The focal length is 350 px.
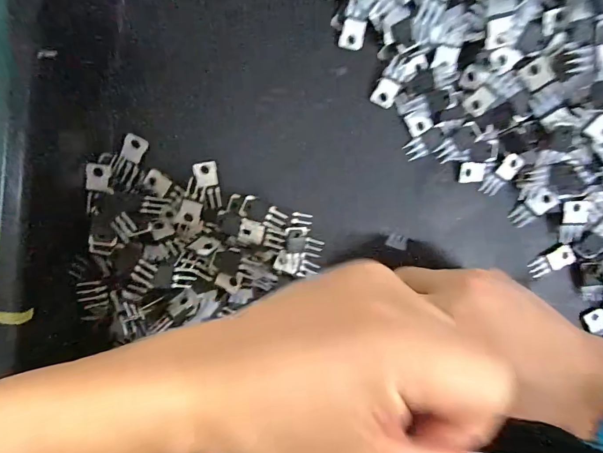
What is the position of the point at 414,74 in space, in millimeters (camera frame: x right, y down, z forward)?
(80, -108, 253)

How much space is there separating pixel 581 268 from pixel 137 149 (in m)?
0.36

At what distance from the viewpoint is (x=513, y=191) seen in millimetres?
274

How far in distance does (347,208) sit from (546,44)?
0.561 feet

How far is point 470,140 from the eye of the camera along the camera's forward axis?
26.3cm

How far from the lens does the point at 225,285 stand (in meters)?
0.24

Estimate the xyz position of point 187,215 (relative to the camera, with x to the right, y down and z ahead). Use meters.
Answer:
(-0.083, -0.008, 0.258)

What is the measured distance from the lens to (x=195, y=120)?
0.27 metres

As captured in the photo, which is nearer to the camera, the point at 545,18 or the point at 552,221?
the point at 545,18

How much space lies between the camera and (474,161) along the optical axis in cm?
27.0

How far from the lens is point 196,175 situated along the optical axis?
0.26 metres

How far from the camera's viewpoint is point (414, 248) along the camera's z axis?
0.914ft

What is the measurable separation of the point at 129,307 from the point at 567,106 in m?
0.32

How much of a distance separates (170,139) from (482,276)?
0.23 metres

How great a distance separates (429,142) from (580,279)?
172 mm

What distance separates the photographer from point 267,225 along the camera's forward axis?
26.6cm

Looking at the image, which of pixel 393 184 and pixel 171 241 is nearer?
pixel 171 241

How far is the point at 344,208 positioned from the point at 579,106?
0.17 meters

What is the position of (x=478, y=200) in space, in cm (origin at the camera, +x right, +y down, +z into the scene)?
(14.1, -2.1, 28.0)

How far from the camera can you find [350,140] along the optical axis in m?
0.28
